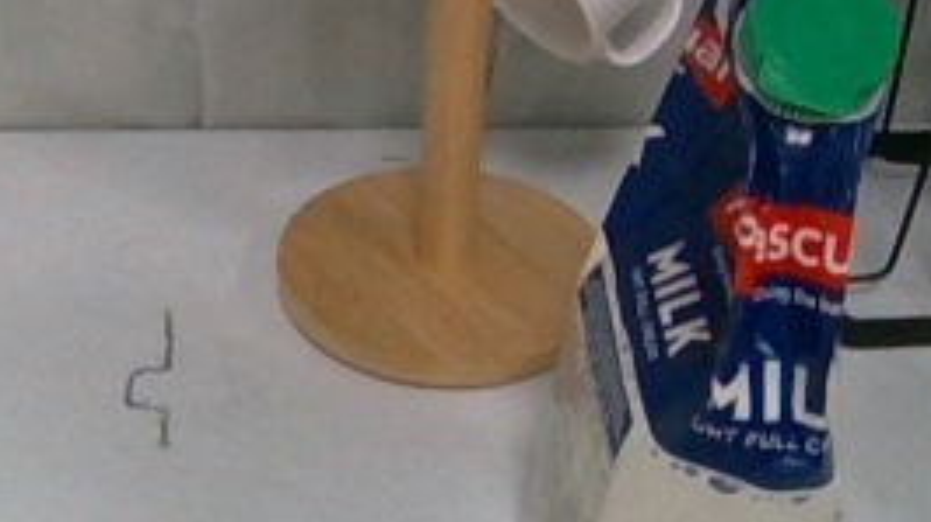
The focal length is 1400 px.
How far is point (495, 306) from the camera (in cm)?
49.8
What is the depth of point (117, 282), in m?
0.531
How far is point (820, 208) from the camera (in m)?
0.278
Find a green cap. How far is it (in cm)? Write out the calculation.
Position in the image: (824, 33)
Opposite edges: (751, 4), (886, 72)
Span in pixels = √((886 − 751)² + (72 − 4)²) = 151 px
Real span ≈ 2.8 cm
Distance from the camera = focal length × real span ÷ span in pixels = 1400 × 2.8 ÷ 151 = 26.0 cm
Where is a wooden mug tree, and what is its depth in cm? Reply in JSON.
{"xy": [432, 271], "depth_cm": 51.4}
